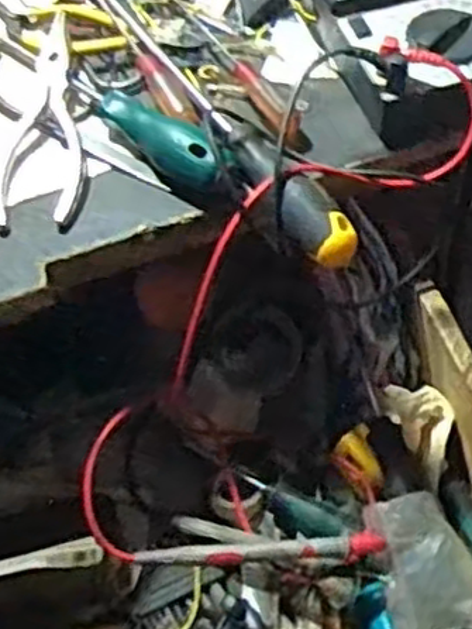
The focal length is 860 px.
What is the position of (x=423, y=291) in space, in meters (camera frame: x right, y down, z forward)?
(0.110, -0.014, 0.505)

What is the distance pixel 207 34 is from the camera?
52.4 cm

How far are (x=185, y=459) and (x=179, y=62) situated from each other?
0.241 meters

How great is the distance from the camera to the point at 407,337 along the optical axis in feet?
1.725

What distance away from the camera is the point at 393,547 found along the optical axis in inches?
18.98

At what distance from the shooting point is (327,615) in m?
0.505

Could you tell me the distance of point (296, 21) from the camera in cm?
52.8

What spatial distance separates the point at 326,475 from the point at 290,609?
79mm

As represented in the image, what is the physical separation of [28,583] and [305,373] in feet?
0.663

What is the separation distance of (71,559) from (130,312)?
5.96 inches

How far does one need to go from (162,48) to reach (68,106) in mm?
68

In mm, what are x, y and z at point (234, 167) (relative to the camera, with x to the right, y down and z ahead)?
(-1, -74, 430)

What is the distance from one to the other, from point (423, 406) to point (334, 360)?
8.4 centimetres

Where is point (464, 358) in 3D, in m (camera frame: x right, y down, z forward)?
(0.126, 0.023, 0.480)

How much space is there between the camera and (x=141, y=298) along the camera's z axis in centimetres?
55.3

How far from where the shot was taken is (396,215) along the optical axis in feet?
1.850

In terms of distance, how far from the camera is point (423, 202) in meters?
0.569

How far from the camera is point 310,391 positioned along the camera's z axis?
1.861 feet
